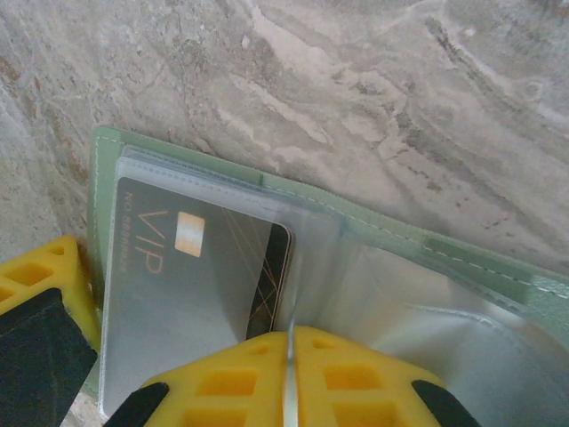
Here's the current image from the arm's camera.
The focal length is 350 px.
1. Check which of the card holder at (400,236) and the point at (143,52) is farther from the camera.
The point at (143,52).
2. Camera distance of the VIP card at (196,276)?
About 10.3 cm.
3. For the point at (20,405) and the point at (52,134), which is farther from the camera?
The point at (52,134).
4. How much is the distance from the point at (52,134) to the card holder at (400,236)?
About 12.8 cm.
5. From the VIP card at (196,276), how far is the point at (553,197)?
About 9.0 cm.
